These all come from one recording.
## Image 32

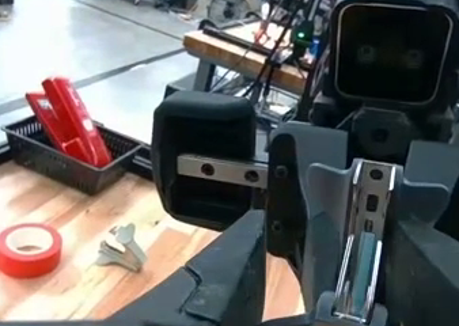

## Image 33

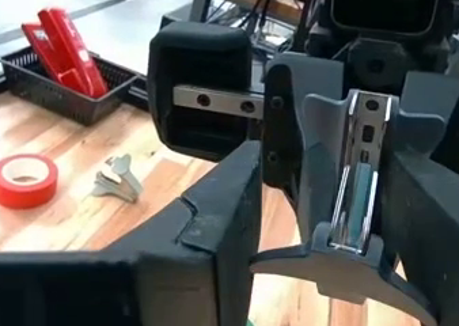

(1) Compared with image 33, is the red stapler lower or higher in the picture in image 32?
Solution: Lower
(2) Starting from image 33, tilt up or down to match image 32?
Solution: Up
